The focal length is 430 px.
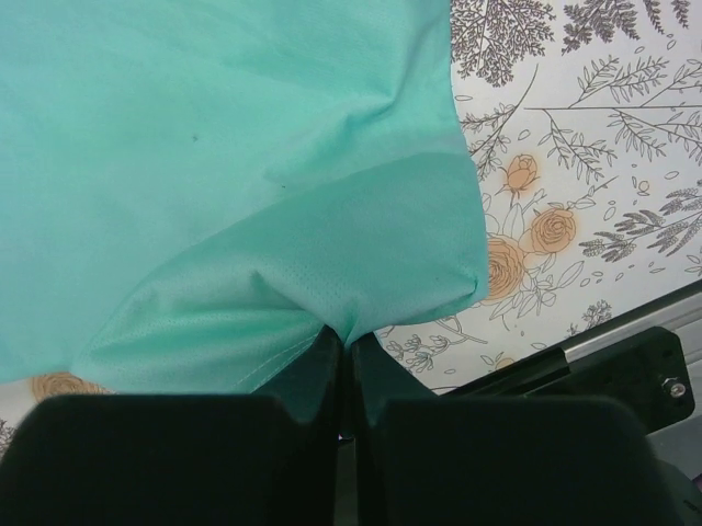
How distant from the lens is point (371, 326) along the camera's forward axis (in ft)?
0.469

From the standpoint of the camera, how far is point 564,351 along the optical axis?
27.1 centimetres

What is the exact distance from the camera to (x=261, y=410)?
34mm

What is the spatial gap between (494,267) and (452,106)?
0.306 feet

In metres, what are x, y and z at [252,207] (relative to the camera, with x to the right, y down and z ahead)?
(-0.050, -0.031, 0.219)

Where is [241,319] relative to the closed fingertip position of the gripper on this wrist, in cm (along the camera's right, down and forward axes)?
(-4.2, 0.1, 2.0)

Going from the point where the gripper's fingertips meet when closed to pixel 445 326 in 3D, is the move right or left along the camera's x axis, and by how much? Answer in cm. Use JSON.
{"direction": "right", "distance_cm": 5.8}

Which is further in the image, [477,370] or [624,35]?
[477,370]

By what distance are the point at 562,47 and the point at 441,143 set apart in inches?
3.11

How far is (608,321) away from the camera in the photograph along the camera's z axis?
0.878 ft

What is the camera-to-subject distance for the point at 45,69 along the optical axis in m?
0.203

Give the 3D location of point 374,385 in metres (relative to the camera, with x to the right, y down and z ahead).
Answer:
(0.005, 0.023, 0.085)

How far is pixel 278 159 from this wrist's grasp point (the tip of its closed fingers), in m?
0.104

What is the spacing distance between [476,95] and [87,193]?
0.206 m

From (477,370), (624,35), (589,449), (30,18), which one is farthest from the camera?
(477,370)

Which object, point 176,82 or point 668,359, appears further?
point 668,359

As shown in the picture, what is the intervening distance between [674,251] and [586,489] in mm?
288

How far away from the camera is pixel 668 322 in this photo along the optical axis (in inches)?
10.61

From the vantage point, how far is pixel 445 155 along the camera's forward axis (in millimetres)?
218

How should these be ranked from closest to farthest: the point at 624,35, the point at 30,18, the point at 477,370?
the point at 30,18, the point at 624,35, the point at 477,370

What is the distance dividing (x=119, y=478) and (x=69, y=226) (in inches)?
9.26

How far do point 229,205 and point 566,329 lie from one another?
0.212 meters

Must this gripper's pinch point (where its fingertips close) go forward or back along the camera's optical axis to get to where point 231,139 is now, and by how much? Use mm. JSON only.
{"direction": "forward", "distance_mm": 64}

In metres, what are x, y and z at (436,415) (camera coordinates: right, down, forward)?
(0.006, 0.011, 0.033)

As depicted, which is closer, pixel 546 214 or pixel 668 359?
pixel 546 214

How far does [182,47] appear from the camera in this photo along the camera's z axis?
203 millimetres

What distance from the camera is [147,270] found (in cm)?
22.9
